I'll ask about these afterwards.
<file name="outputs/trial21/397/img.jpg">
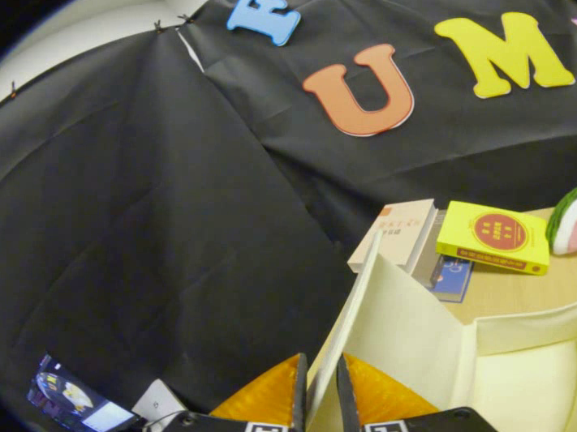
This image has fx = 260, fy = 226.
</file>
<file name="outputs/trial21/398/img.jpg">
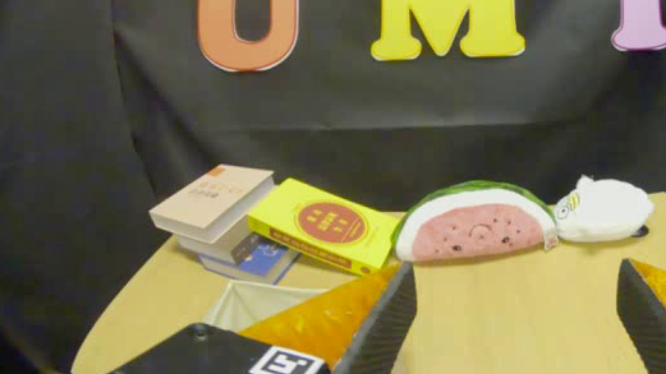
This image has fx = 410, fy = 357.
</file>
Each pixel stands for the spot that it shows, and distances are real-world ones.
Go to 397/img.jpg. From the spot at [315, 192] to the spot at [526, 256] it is 0.78 m.
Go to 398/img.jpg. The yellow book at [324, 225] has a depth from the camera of 0.78 m.
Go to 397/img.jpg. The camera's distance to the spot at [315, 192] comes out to 1.02 m.
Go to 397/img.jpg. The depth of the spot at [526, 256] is 0.36 m.
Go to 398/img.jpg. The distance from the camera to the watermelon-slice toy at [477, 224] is 0.68 m.
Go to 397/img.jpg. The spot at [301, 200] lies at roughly 1.03 m from the camera.
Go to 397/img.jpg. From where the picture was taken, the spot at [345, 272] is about 1.08 m away.
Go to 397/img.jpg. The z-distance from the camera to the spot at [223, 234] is 0.84 m.
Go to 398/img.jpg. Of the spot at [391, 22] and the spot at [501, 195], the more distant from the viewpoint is the spot at [391, 22].
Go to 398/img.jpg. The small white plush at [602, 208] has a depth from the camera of 0.61 m.
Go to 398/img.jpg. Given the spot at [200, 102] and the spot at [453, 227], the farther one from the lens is the spot at [200, 102].
